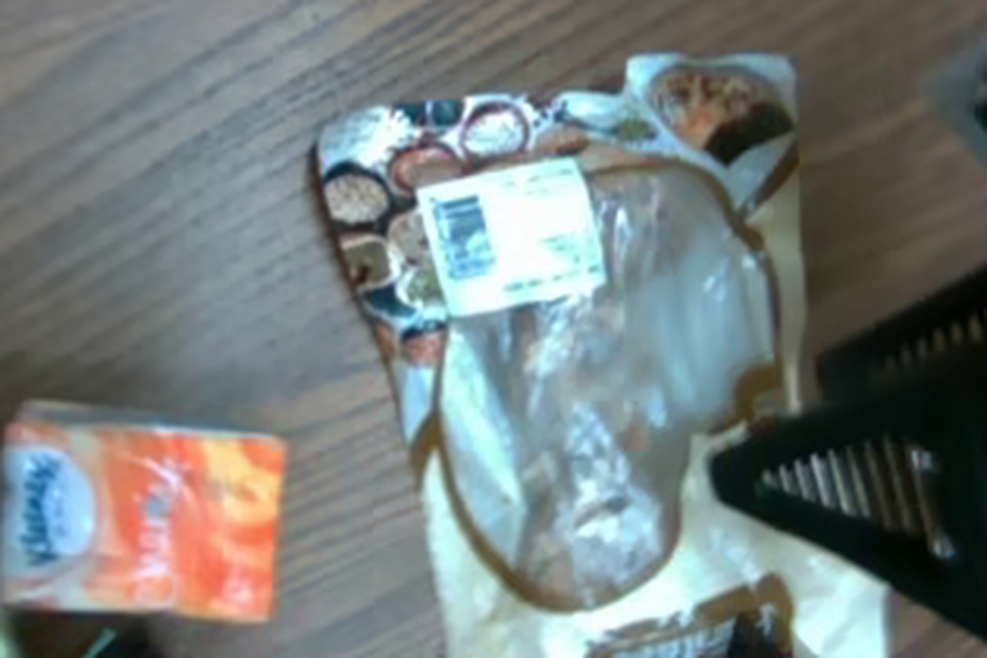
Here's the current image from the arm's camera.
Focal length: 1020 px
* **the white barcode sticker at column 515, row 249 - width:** 49 millimetres
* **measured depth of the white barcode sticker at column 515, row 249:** 299 millimetres
